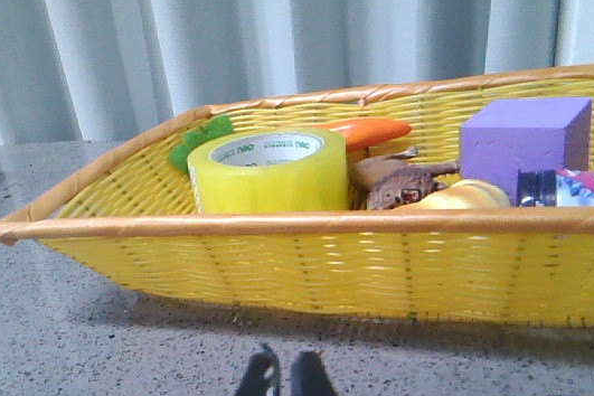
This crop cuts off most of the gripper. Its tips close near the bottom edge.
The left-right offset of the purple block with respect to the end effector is 14.1cm to the right.
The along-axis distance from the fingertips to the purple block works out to 22.4cm.
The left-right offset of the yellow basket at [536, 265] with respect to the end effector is 9.8cm to the right.
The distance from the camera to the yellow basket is 21.0cm.
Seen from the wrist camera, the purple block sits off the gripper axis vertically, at 1.6cm up.
